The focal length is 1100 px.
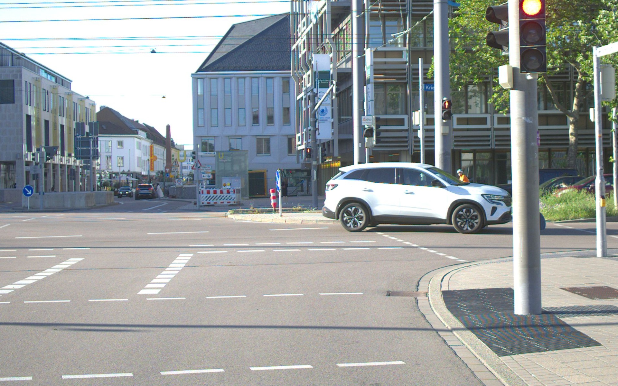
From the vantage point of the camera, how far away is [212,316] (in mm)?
11669

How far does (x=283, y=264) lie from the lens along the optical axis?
1821 centimetres

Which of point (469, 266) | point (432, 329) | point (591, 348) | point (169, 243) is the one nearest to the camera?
point (591, 348)

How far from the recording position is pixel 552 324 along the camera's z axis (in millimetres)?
10823

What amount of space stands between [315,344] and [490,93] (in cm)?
5933

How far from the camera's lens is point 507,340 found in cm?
983

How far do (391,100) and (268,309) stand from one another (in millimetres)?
60889

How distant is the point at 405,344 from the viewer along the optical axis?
9820mm

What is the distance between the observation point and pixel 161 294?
13.6 metres

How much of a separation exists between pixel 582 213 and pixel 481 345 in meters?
21.0

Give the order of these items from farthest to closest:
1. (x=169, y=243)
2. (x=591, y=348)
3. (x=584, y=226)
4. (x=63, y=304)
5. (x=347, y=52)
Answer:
(x=347, y=52) > (x=584, y=226) > (x=169, y=243) > (x=63, y=304) > (x=591, y=348)

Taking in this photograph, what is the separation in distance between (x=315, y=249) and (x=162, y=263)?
3.83 meters

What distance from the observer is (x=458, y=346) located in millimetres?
9670

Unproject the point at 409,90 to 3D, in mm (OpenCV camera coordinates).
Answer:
(6253, -5938, 66895)

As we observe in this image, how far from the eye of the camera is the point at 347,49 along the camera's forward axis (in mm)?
66977

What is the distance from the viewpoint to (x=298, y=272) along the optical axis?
1642cm

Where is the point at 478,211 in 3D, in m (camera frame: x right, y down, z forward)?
(3.89, 0.50, 25.01)

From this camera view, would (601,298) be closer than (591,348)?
No

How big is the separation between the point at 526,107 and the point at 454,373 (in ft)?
218

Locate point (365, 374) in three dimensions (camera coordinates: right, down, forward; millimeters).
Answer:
(440, 1379, 8266)

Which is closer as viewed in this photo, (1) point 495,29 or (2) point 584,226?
(2) point 584,226

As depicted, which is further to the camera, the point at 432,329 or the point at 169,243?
the point at 169,243

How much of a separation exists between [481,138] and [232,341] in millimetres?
57566
